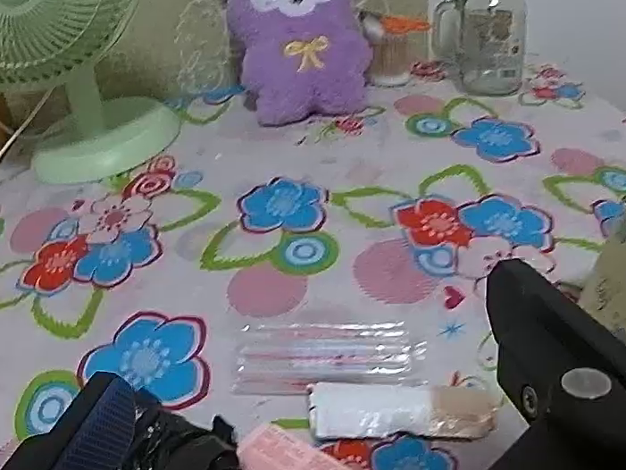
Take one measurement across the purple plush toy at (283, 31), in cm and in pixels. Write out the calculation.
Actual size ≈ 12.4 cm
Opposite edges: (240, 42), (354, 15)
Apparent size = √((354 − 240)² + (42 − 15)²) = 117 px
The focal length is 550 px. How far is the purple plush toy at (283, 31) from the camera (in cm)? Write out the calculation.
Depth = focal length × actual size / apparent size = 550 × 12.4 / 117 = 58.3 cm
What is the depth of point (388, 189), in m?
0.45
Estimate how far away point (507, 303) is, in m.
0.10
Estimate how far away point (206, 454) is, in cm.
20.2
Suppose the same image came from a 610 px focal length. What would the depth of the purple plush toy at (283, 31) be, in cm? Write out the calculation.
Depth = focal length × actual size / apparent size = 610 × 12.4 / 117 = 64.6 cm
